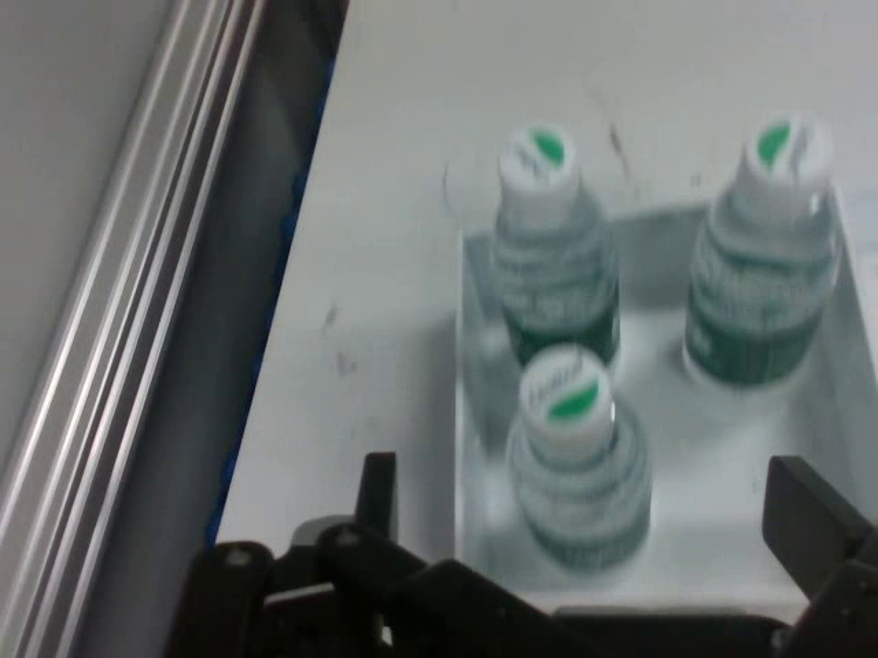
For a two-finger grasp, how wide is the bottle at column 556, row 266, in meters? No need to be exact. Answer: roughly 0.05 meters
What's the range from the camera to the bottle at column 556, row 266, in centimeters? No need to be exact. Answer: roughly 36 centimeters
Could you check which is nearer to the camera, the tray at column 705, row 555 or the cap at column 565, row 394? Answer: the cap
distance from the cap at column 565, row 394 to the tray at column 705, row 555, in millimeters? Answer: roughly 188 millimeters
